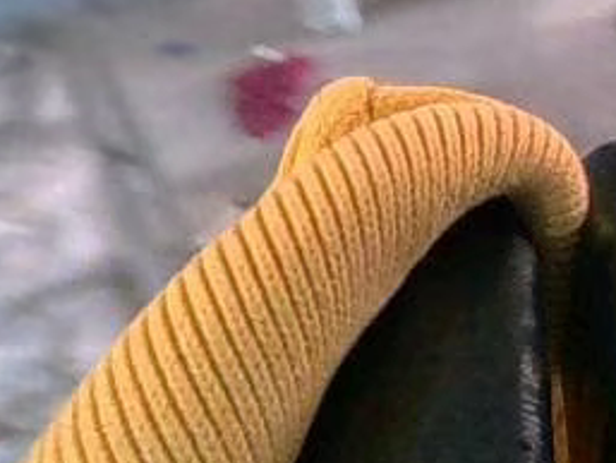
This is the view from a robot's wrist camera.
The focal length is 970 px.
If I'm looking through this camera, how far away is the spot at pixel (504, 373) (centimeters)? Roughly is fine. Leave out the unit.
6

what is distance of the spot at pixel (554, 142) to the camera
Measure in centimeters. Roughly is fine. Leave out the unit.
8

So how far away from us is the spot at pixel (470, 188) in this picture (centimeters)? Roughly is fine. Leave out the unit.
7

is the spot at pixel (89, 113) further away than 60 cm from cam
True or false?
true

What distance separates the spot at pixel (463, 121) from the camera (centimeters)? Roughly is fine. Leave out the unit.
7

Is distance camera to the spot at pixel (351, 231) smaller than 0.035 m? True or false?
false

